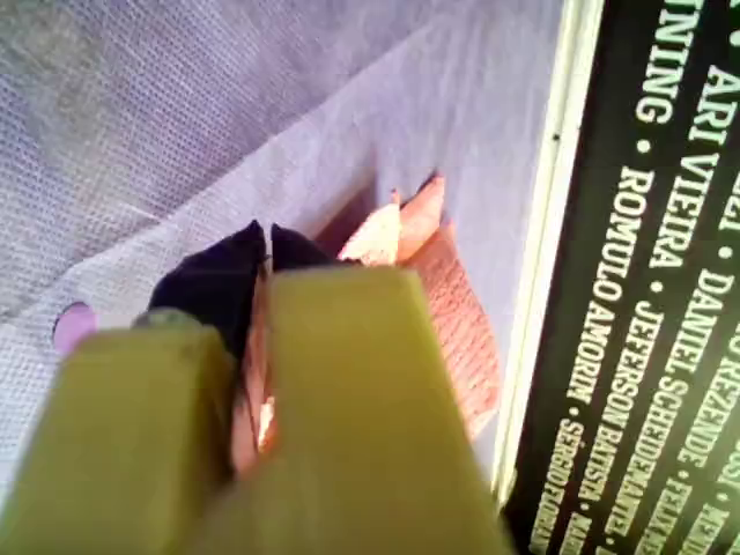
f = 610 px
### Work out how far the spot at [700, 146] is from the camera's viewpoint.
The depth is 48.6 centimeters.

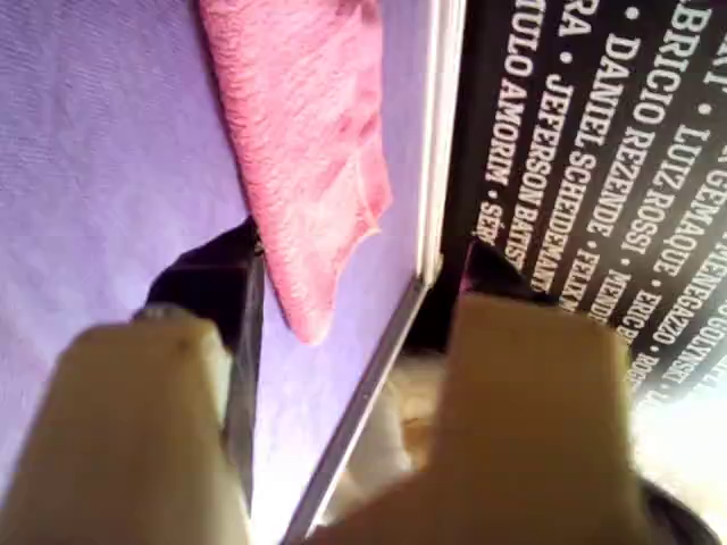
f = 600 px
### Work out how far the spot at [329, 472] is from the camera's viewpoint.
The depth is 69.8 centimeters.

